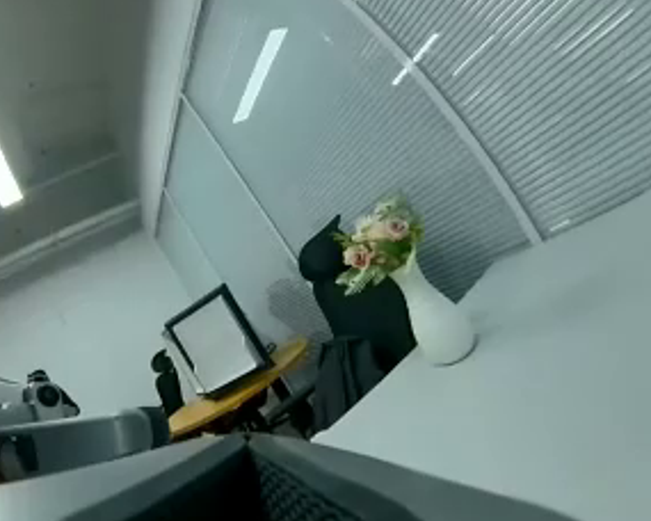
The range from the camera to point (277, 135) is 5.1 feet.
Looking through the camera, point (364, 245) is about 2.1 feet away.
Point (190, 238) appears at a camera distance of 9.2 feet.
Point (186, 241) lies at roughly 9.7 feet from the camera.
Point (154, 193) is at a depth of 9.6 feet.
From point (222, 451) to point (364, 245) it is 1.8 feet.
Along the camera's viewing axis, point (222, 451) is 0.3 feet out.
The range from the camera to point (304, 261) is 4.4 feet.
